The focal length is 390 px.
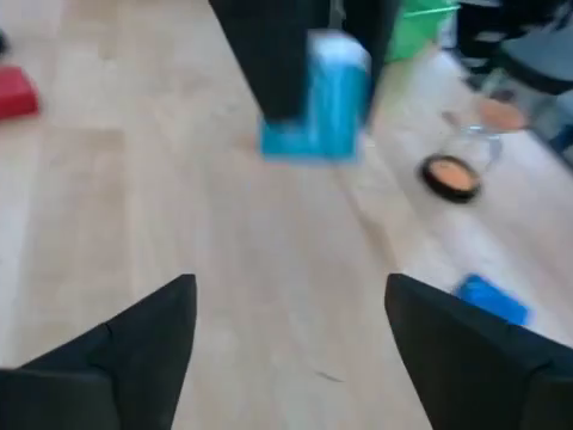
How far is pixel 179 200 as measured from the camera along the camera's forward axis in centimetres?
22.2

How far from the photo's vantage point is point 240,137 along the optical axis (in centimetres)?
27.3

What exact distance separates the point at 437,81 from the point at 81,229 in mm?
381

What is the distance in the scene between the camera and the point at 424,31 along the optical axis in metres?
0.410

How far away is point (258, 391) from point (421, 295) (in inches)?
4.04

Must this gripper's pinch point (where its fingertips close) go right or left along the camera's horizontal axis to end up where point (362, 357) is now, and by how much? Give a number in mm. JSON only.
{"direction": "right", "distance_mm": 36}

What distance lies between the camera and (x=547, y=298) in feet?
0.825

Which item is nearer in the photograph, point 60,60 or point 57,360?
point 57,360

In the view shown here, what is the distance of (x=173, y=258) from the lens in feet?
0.641

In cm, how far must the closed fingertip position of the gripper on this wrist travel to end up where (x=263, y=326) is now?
8.3

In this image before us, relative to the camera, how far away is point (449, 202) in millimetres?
288

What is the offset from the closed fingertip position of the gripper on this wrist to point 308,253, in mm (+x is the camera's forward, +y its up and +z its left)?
(112, -2, -11)

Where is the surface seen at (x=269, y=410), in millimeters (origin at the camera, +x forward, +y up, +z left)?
(161, -82, 7)

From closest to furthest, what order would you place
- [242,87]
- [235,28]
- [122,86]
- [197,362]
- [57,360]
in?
1. [57,360]
2. [235,28]
3. [197,362]
4. [122,86]
5. [242,87]

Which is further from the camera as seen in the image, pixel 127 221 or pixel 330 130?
pixel 127 221

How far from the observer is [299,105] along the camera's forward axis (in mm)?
104

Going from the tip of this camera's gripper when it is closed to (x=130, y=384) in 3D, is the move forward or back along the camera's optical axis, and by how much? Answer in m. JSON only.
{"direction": "back", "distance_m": 0.048}

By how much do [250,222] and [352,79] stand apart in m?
0.132

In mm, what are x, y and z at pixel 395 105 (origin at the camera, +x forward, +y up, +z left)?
(364, 100, -99)

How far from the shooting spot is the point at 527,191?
32.6 cm

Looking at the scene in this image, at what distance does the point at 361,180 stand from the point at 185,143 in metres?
0.124

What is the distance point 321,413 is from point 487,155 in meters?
0.208

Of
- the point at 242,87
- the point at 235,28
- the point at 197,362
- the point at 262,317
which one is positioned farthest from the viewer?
the point at 242,87

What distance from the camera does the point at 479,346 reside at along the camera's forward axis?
0.234 feet

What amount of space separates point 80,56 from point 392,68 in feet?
0.985

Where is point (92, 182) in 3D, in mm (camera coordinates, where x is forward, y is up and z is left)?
(213, 19, 111)

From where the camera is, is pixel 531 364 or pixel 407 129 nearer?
pixel 531 364
